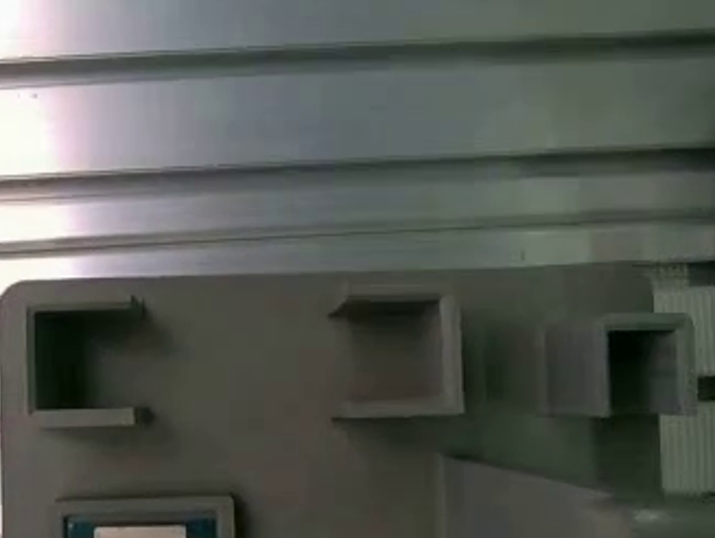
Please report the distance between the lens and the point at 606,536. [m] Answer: 0.155 m.
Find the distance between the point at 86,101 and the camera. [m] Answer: Somewhere near 0.290 m.
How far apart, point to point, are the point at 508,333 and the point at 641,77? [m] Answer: I get 0.102 m.
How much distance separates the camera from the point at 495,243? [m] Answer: About 0.308 m.
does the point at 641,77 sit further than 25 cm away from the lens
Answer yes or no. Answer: yes
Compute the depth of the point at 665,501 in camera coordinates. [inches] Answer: Roughly 6.2 in.
